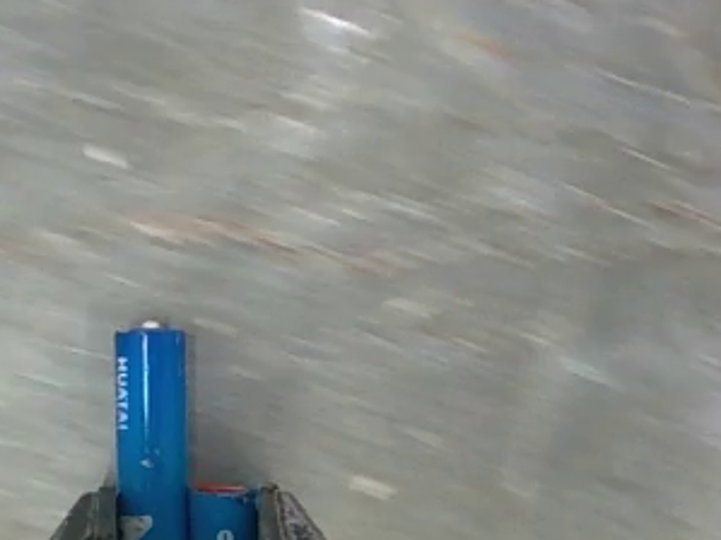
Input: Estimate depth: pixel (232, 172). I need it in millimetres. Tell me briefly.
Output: 156 millimeters or so.
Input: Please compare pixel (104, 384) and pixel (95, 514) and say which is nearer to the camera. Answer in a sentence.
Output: Pixel (95, 514) is the nearer one.
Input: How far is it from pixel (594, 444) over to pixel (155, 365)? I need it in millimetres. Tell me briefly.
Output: Straight line: 69 millimeters.
